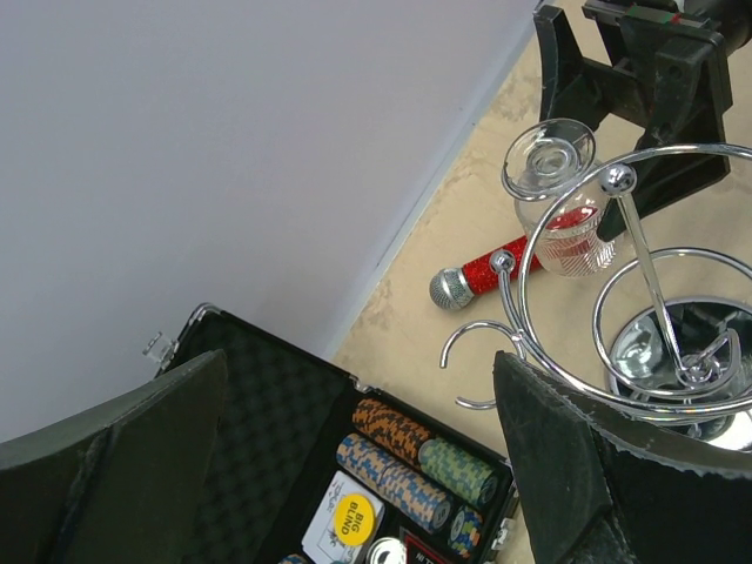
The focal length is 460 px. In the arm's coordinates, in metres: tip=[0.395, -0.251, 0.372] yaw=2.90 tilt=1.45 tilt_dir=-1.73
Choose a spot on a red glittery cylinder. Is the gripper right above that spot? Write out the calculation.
Red glittery cylinder: pixel (482, 279)
Where the gripper would land: (601, 498)
Gap right in the picture ≈ -0.062 m
Gap up in the picture ≈ 0.228 m
Picture right, in the arm's axes = (cos(yaw), sin(yaw)) = (cos(2.90), sin(2.90)) = (-0.971, 0.239)
Picture up, in the arm's axes = (-sin(yaw), cos(yaw)) = (-0.239, -0.971)
Move = gap right * picture right + gap up * picture up = -0.062 * (-0.971, 0.239) + 0.228 * (-0.239, -0.971) = (0.006, -0.236) m
New position = tip + move = (0.395, -0.251) + (0.006, -0.236) = (0.401, -0.487) m
Length of the move = sqrt(0.006^2 + (-0.236)^2) = 0.236 m
Lined up (within 0.02 m)? 0.236 >= 0.02, so no
